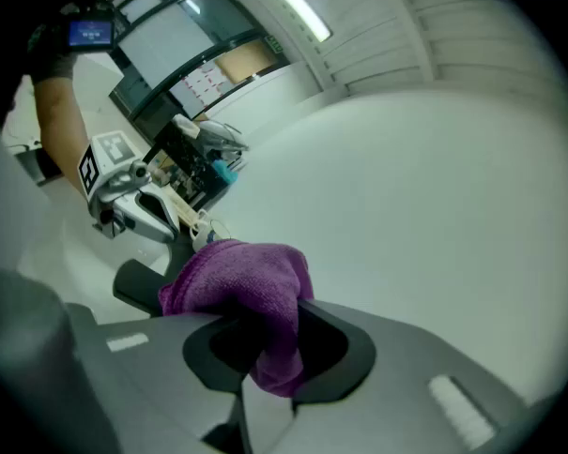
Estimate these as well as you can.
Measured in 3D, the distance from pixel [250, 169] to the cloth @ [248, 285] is 38.5 in.
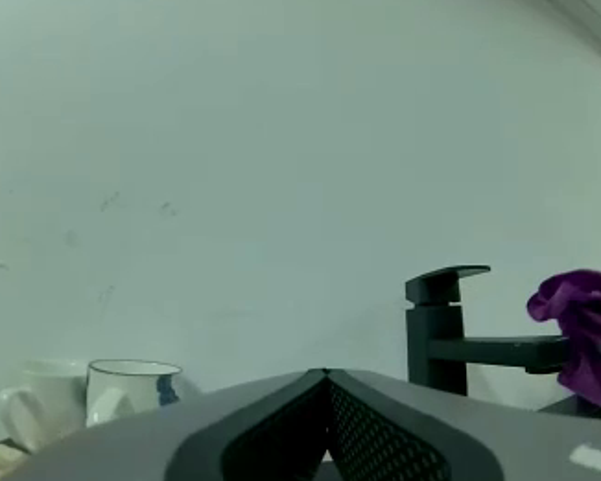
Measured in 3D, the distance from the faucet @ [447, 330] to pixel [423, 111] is 14.1 in.
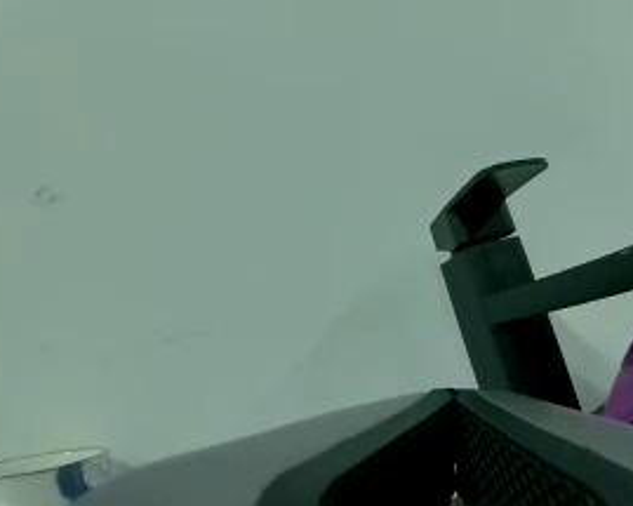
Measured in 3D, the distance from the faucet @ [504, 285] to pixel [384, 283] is 3.6 in.
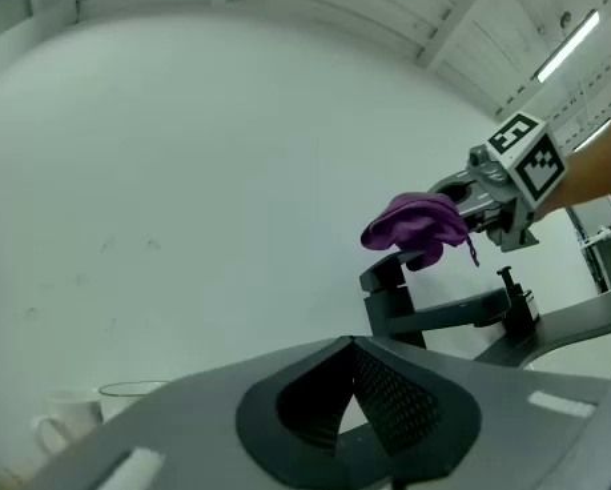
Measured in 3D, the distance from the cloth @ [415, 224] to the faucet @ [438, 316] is 3.5 in.
